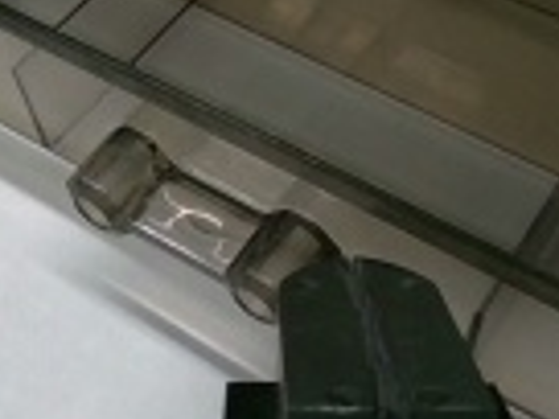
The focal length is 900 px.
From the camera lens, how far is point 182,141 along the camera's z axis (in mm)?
114

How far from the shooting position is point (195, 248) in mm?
111

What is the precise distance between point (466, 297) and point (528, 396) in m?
0.016

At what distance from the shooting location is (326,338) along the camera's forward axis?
0.083 m

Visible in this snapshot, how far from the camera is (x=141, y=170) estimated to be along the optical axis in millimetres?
110

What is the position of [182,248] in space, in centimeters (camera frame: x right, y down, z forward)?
(-1.2, 0.5, 11.1)

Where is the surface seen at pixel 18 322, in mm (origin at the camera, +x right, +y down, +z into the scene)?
(-37, 16, 126)

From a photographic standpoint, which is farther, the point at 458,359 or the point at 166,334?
the point at 166,334

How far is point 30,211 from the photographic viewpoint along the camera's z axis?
137 mm

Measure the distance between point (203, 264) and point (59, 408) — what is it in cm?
2.9

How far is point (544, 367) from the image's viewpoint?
0.366 feet

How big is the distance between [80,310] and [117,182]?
26 mm

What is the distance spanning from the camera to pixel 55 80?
12.1 cm

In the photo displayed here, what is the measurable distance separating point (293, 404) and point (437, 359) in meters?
0.014

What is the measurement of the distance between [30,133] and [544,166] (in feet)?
0.263

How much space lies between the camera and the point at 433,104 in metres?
0.143

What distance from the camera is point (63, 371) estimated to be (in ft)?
0.398

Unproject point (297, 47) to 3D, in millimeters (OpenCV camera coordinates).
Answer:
(3, -27, 152)

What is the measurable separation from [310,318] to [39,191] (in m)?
0.068
